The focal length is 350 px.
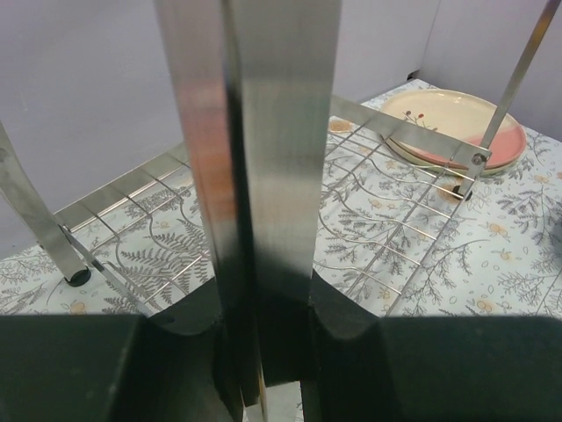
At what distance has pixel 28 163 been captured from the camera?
1.184 feet

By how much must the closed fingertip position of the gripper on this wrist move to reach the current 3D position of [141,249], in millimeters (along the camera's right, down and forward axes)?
(-145, 21, 230)

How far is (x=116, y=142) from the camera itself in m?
0.409

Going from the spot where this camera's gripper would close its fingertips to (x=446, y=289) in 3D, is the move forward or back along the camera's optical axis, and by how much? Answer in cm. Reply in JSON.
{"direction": "forward", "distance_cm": 19.8}

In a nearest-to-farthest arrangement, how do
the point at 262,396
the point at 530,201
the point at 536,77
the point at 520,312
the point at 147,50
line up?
the point at 262,396, the point at 520,312, the point at 147,50, the point at 530,201, the point at 536,77

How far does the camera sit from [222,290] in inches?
3.01

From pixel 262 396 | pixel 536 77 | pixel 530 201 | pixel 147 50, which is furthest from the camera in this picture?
pixel 536 77

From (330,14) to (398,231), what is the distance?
38.2 cm

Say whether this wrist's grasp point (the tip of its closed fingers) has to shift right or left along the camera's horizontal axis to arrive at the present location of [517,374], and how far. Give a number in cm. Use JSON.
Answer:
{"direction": "right", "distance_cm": 2.3}

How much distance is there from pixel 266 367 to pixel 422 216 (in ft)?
1.237

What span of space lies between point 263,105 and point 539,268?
432mm

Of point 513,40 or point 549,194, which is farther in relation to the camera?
point 513,40

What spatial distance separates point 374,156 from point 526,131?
0.897 ft

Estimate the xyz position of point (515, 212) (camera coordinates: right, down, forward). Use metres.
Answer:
(0.301, -0.002, 0.423)

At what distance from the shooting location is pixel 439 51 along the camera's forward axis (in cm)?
67.1

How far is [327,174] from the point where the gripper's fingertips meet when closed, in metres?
0.338

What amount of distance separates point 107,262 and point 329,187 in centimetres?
27.9

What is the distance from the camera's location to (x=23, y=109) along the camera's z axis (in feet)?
1.091

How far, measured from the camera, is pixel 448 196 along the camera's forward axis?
1.454ft

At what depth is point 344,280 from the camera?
0.354 m

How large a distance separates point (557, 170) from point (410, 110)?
22.3cm

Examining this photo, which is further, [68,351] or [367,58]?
[367,58]

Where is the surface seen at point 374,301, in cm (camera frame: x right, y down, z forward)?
(9.8, 8.6, 33.7)

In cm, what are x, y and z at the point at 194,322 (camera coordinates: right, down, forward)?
(-1.7, 2.3, 7.2)

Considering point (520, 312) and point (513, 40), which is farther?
point (513, 40)

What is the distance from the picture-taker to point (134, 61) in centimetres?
37.2

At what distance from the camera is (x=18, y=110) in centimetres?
33.0
